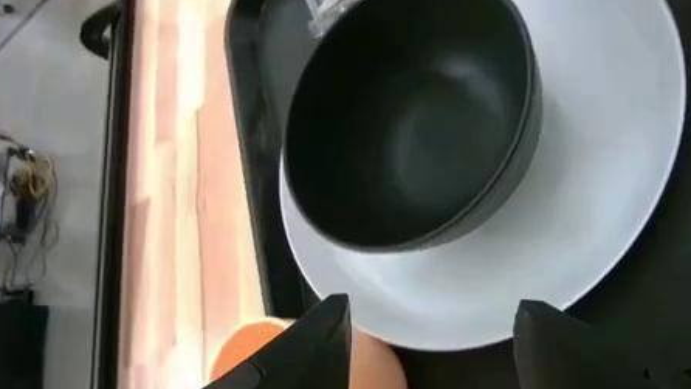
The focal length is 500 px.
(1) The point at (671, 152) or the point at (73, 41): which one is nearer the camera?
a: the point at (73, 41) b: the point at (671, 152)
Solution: b
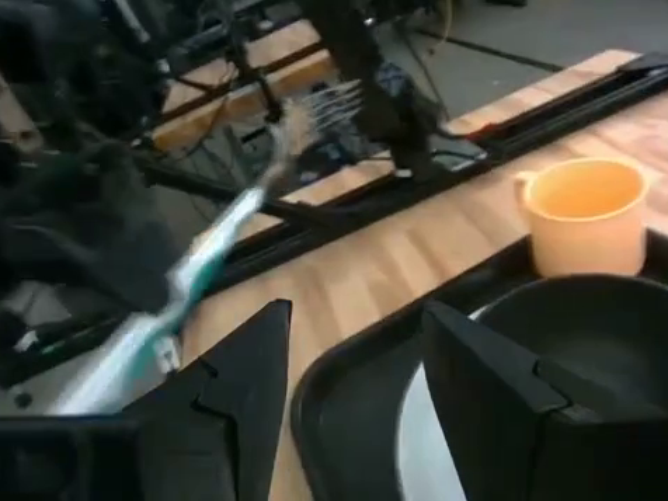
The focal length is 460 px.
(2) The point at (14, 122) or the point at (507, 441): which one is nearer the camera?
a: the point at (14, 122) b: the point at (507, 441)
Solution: b
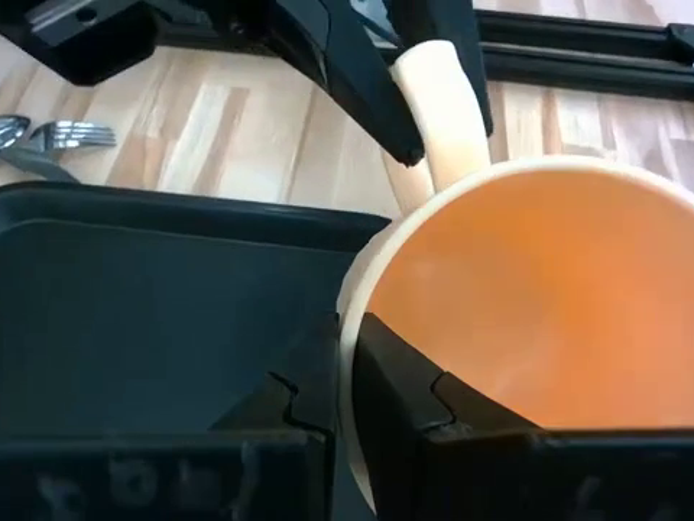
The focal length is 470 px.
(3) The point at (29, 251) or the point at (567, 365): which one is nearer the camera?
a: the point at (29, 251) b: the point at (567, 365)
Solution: b
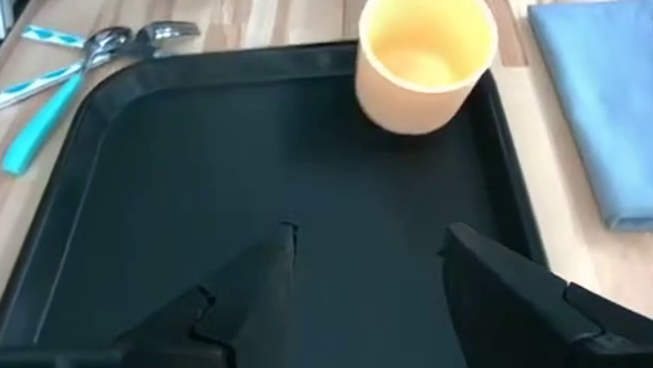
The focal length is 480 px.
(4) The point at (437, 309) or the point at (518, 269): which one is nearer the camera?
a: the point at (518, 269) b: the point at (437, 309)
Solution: a
